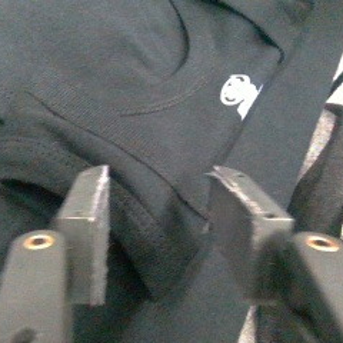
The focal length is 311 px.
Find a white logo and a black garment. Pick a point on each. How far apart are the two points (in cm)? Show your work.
White logo: at (239, 92), depth ≈ 16.2 cm
Black garment: at (45, 86), depth ≈ 12.7 cm
Gap in the image plane ≈ 9.2 cm
Depth gap = 16.2 - 12.7 = 3.5 cm
Straight-line distance = √(gap in the image plane² + depth gap²) = √(9.2² + 3.5²) = 9.8 cm
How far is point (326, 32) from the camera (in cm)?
22.5
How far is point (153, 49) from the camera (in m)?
0.17
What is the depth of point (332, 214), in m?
0.24
